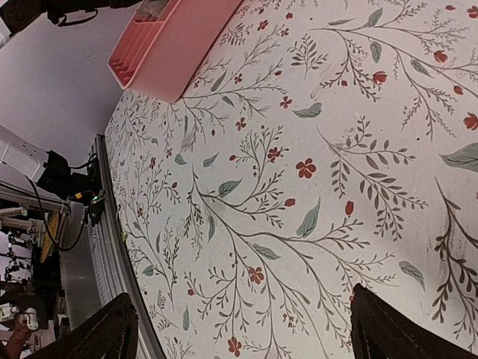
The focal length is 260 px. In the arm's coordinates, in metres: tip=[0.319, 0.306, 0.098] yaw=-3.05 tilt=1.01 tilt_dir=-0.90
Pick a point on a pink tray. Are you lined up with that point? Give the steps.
Pink tray: pixel (157, 56)
Where the gripper would land if lowered vertically: (330, 286)
Gap right in the picture ≈ -0.158 m
Gap up in the picture ≈ 0.271 m
Picture right, in the arm's axes = (cos(yaw), sin(yaw)) = (cos(-3.05), sin(-3.05)) = (-0.996, -0.091)
Picture up, in the arm's axes = (-sin(yaw), cos(yaw)) = (0.091, -0.996)
Move = gap right × picture right + gap up × picture up = -0.158 × (-0.996, -0.091) + 0.271 × (0.091, -0.996) = (0.182, -0.256) m
New position = tip + move = (0.319, 0.306) + (0.182, -0.256) = (0.501, 0.050) m
Length of the move = √(0.182² + (-0.256)²) = 0.314 m
Lined up (within 0.02 m)? 0.314 ≥ 0.02, so no
